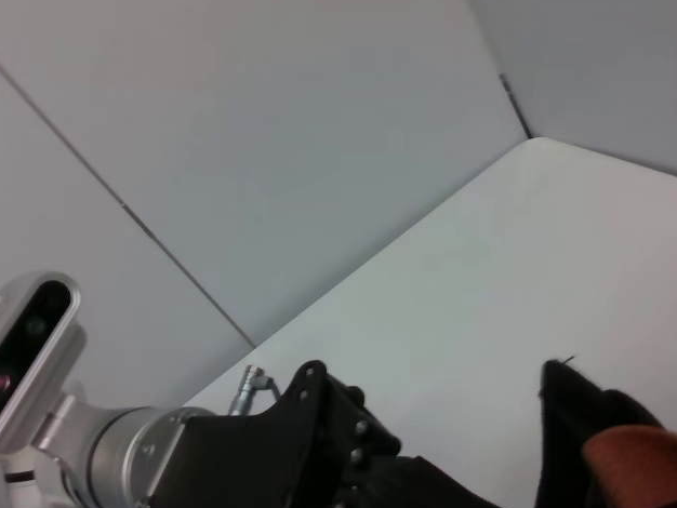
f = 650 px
| lens-to-surface at (596, 96) distance (inches) | 24.6 |
| camera-to-surface at (182, 369) distance (inches) | 29.4 |
| the surface at (287, 337) distance from viewpoint (inches) | 27.7 |
| the surface at (554, 319) to the surface at (372, 58) straight line (inches) | 13.4 |
| the surface at (372, 58) distance from lens (inches) | 27.3 |
| the surface at (554, 319) depth from viewpoint (inches) | 20.4 |
| distance from camera to the surface at (318, 12) (inches) | 25.9 |
| point-to-point distance the surface at (182, 369)–the surface at (240, 373) (inches) | 3.4 |
